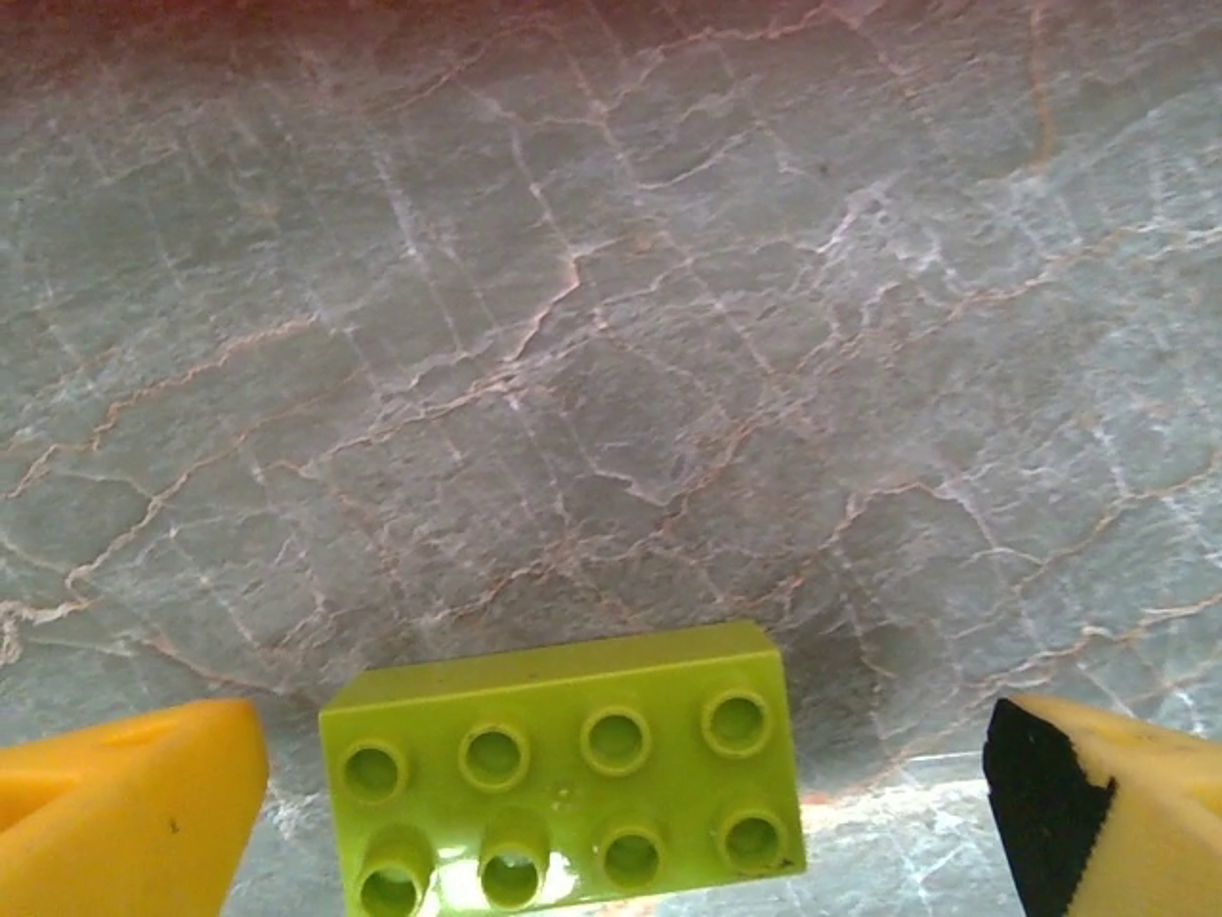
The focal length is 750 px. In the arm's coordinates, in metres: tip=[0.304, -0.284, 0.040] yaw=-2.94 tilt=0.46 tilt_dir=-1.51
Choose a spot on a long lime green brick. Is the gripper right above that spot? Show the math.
Long lime green brick: at (604, 768)
Where the gripper would land: (610, 732)
Error right in the picture ≈ -0.001 m
Error up in the picture ≈ -0.005 m
Picture right, in the arm's axes = (cos(yaw), sin(yaw)) = (cos(-2.94), sin(-2.94)) = (-0.980, -0.200)
Picture up, in the arm's axes = (-sin(yaw), cos(yaw)) = (0.200, -0.980)
Move = error right · picture right + error up · picture up = -0.001 · (-0.980, -0.200) + (-0.005) · (0.200, -0.980) = (0.000, 0.005) m
New position = tip + move = (0.304, -0.284) + (0.000, 0.005) = (0.304, -0.279) m
Length of the move = √(0.000² + 0.005²) = 0.005 m
Lined up (within 0.02 m)? 0.005 < 0.02, so yes
